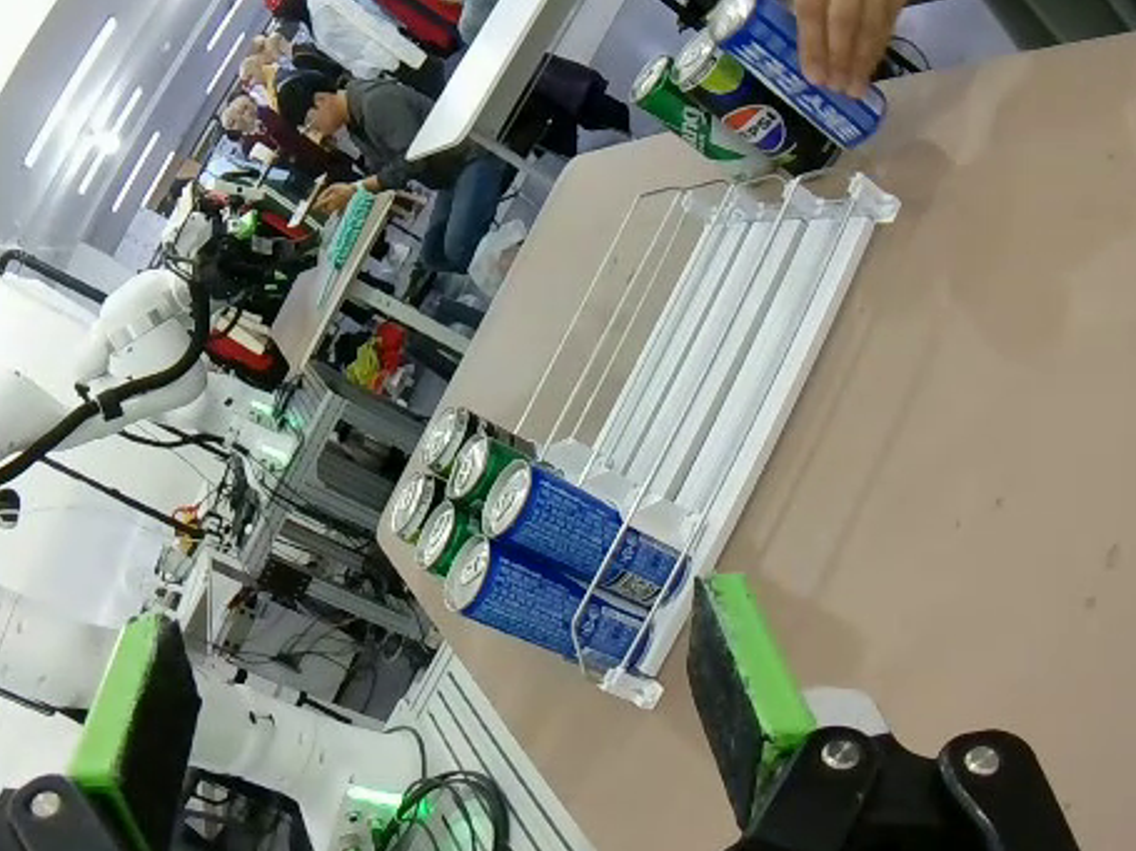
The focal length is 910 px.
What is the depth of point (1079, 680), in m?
0.310
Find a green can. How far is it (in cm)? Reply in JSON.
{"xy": [657, 93], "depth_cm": 70.1}
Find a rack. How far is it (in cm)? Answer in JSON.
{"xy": [680, 398], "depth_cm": 69.8}
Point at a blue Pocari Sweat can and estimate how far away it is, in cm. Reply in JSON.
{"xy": [530, 602], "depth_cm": 54.0}
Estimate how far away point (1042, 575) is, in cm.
35.3
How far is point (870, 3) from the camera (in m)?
0.486
